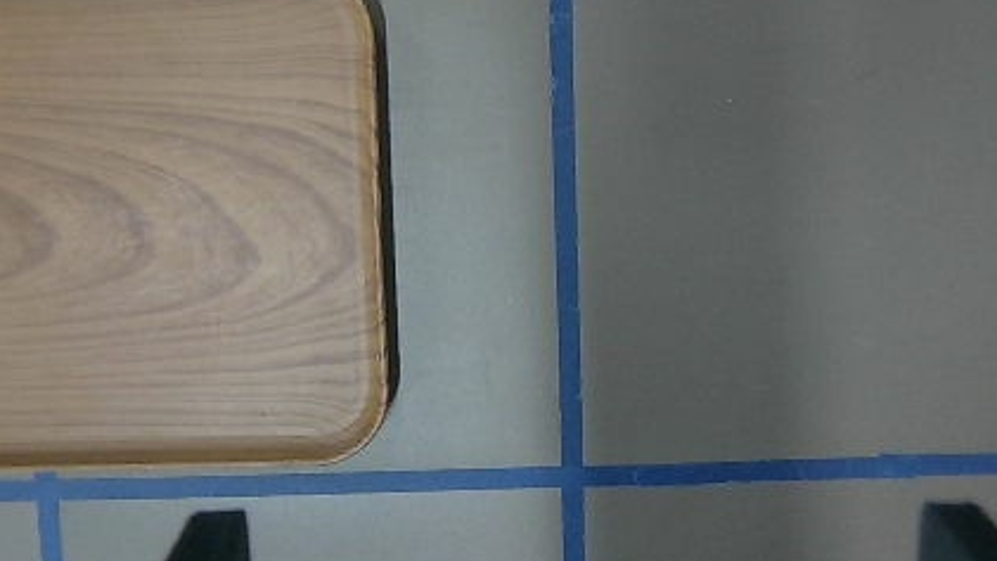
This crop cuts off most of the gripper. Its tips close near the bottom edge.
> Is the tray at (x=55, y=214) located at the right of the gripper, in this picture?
no
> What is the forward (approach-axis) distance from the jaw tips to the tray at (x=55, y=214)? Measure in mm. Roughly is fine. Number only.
335
